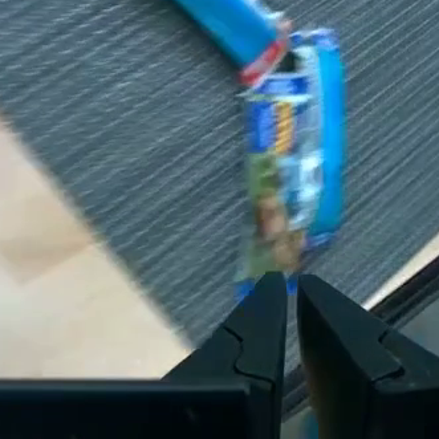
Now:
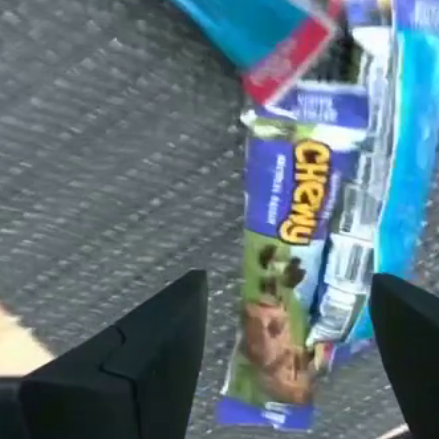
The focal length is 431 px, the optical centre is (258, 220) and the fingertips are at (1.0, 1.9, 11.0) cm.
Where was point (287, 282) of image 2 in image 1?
[276, 185]
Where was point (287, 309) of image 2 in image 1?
[279, 201]
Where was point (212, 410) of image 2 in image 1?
[234, 292]
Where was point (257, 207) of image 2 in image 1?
[254, 139]
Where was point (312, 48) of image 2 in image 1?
[275, 57]
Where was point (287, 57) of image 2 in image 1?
[263, 61]
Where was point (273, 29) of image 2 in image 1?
[257, 47]
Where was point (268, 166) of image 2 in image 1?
[258, 116]
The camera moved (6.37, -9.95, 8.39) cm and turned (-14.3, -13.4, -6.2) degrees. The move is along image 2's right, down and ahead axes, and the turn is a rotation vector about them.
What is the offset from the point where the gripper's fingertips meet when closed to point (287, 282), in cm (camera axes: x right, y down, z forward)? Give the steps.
In image 1: (276, 185)
Lens distortion: small
Without the rotation = (276, 185) rotated by (14.3, 13.4, 6.2) degrees = (394, 76)
Parallax in y = 76 - 282 = -206 px
Pixels from centre = 76 - 220 = -144 px
Depth = (focal length * move down - pixels from centre * move ahead) / parallax = (431 * (-9.95) - (-144) * 8.39) / (-206) = (-4288.45 - (-1208.16)) / (-206) = -3080.29 / (-206) = 15.0 cm
Right of the camera = (x - centre x) * depth / focal length = (287 - 258) * 15.0 / 431 = 1.0 cm
Down from the camera = (y - centre y) * depth / focal length = (282 - 220) * 15.0 / 431 = 2.2 cm
From the fingertips = (right, down, depth) - fingertips = (1.0, 2.2, 15.0) - (1.0, 1.9, 11.0) = (0.0, 0.3, 4.0) cm
Is that point where the fingertips would close? no
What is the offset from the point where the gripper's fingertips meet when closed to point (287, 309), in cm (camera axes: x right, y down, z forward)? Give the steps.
In image 1: (279, 201)
Lens distortion: small
Without the rotation = (279, 201) rotated by (14.3, 13.4, 6.2) degrees = (395, 95)
Parallax in y = 95 - 309 = -214 px
Pixels from centre = 95 - 220 = -125 px
Depth = (focal length * move down - pixels from centre * move ahead) / parallax = (431 * (-9.95) - (-125) * 8.39) / (-214) = (-4288.45 - (-1048.75)) / (-214) = -3239.7 / (-214) = 15.1 cm
Right of the camera = (x - centre x) * depth / focal length = (287 - 258) * 15.1 / 431 = 1.0 cm
Down from the camera = (y - centre y) * depth / focal length = (309 - 220) * 15.1 / 431 = 3.1 cm
From the fingertips = (right, down, depth) - fingertips = (1.0, 3.1, 15.1) - (1.0, 1.9, 11.0) = (0.0, 1.2, 4.1) cm
Is that point where the fingertips would close? no
